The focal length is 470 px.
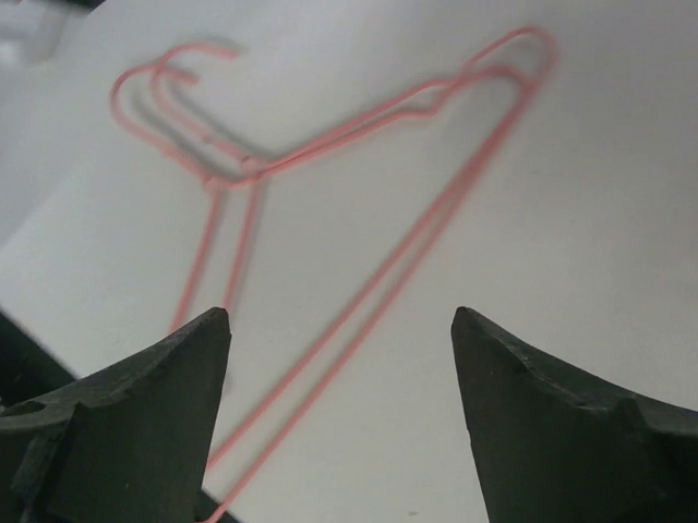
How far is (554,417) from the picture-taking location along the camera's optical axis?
78mm

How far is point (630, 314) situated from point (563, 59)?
183 millimetres

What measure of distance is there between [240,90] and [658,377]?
336mm

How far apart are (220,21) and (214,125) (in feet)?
0.262

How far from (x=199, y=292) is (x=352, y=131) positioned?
0.149 metres

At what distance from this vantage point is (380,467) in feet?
0.946

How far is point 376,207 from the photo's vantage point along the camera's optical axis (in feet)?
1.031

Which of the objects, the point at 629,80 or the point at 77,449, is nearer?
the point at 77,449

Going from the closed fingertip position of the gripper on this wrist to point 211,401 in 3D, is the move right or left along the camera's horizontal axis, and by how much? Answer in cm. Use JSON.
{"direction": "left", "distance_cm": 3.5}

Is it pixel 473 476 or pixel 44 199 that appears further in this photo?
pixel 44 199

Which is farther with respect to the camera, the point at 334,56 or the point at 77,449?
the point at 334,56

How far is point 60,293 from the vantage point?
302 millimetres

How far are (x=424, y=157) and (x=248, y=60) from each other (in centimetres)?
14.2

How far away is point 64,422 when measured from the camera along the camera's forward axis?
0.205 feet

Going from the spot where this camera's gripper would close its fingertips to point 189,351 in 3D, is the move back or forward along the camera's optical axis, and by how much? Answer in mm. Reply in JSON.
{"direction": "back", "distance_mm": 41}

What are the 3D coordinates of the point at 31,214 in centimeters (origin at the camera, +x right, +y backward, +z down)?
(-21.2, -31.0, -3.2)

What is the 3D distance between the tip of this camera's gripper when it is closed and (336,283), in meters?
0.156

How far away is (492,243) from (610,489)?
259 mm

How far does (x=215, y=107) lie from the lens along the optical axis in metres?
0.324

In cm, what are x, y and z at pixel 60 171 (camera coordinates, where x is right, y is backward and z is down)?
(-19.5, -31.5, -6.1)

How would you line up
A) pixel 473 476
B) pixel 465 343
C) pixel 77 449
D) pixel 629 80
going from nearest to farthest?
1. pixel 77 449
2. pixel 465 343
3. pixel 473 476
4. pixel 629 80

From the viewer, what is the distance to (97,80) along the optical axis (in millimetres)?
325

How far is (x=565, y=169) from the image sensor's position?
1.051 ft

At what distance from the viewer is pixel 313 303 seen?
0.996 ft

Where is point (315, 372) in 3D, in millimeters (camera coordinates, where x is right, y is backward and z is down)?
(-21, -297, 70)

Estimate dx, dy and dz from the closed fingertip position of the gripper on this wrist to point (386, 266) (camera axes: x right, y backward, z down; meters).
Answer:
(0.027, -0.159, -0.014)

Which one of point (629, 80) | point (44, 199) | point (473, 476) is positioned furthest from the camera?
point (629, 80)
